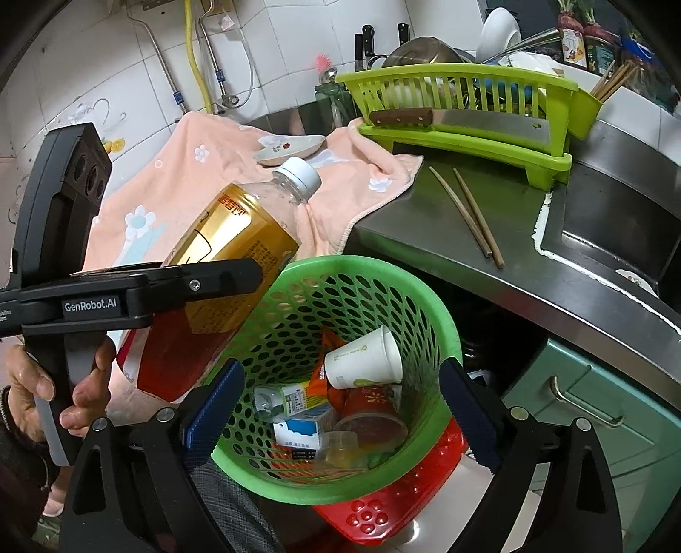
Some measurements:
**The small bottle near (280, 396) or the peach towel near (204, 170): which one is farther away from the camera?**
peach towel

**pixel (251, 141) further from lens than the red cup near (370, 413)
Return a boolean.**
true

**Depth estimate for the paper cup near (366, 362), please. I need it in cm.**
30.6

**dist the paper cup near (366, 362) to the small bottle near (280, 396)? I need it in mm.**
113

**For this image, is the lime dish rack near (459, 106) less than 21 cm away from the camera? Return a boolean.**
false

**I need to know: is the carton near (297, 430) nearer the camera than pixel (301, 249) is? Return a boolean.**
true

